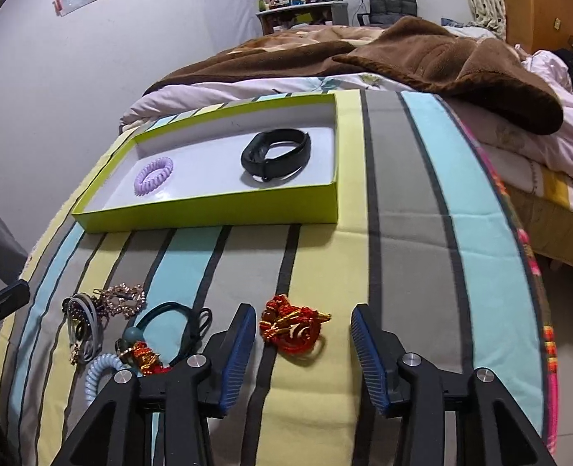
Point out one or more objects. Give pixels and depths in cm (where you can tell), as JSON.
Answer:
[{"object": "brown blanket", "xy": [429, 58], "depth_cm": 39.8}, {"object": "purple spiral hair tie", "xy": [154, 175]}, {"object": "light blue spiral hair tie", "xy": [99, 374]}, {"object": "dark green hair elastic", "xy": [178, 322], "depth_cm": 14.3}, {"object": "rhinestone clip", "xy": [126, 299], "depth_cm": 16.1}, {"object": "lime-green box lid", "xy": [220, 213], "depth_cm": 17.5}]

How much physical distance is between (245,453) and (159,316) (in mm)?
101

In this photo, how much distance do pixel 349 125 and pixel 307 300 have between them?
0.20 m

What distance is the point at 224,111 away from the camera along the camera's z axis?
26.8 cm

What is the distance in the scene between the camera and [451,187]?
0.539ft

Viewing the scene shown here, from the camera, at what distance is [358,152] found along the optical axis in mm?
215

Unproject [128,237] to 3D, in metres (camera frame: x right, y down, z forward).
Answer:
(-0.148, 0.003, 0.209)

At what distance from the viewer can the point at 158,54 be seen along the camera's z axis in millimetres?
1162

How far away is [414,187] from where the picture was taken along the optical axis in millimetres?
173

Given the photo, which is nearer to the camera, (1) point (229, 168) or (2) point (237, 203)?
(2) point (237, 203)

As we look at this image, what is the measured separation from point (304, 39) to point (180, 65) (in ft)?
3.34

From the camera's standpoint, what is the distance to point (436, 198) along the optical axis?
0.529ft

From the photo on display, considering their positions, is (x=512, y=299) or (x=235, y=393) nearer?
(x=235, y=393)

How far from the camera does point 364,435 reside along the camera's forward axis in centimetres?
8.5

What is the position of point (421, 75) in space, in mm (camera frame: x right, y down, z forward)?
(277, -338, 411)

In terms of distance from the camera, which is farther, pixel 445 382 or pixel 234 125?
pixel 234 125

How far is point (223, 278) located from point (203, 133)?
8.27 inches

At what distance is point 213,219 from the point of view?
18.2 cm
